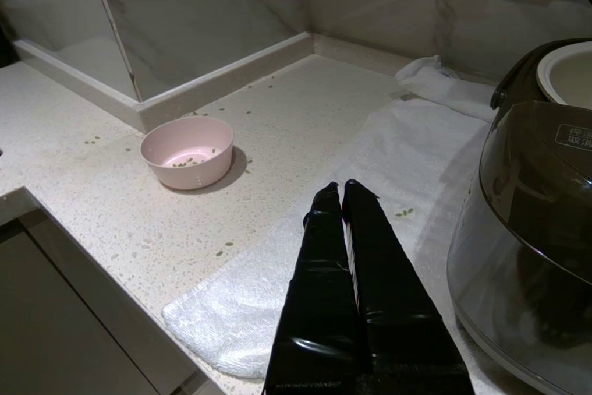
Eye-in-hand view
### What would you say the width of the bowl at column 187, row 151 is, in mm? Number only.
120

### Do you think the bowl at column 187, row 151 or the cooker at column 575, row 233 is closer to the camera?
cooker

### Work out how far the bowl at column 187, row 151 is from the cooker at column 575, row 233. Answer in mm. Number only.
485

